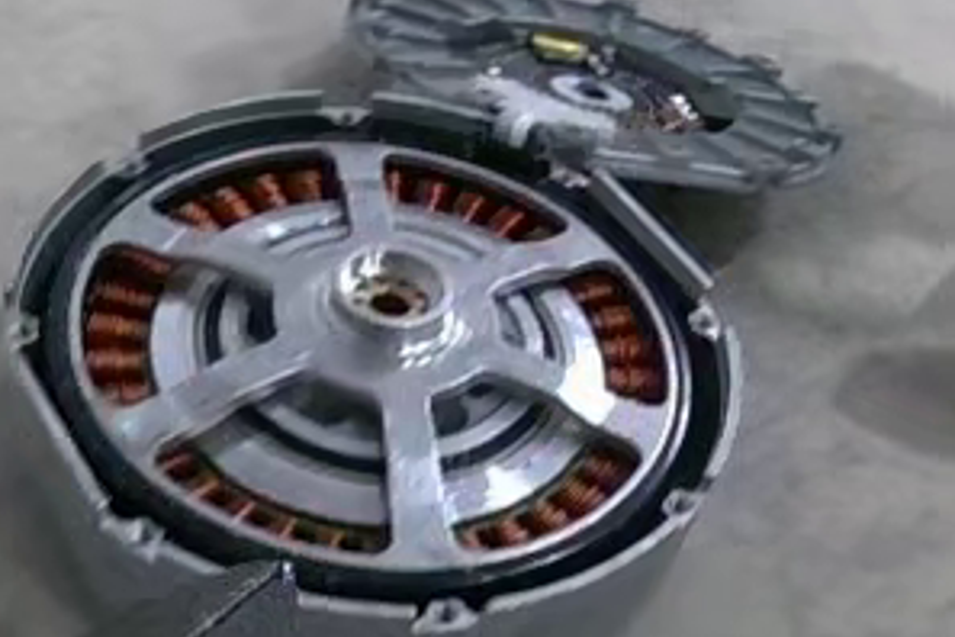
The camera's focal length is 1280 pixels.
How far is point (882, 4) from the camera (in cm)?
29.9
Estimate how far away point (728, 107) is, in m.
0.22
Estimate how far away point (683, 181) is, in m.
0.19
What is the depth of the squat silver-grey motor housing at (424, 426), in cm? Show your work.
Actual size ≈ 8.3 cm
Opposite edges: (56, 207), (661, 568)
Apparent size = √((661 − 56)² + (568 − 207)²) = 705 px
Distance from the camera = focal length × actual size / apparent size = 1280 × 8.3 / 705 = 15.1 cm
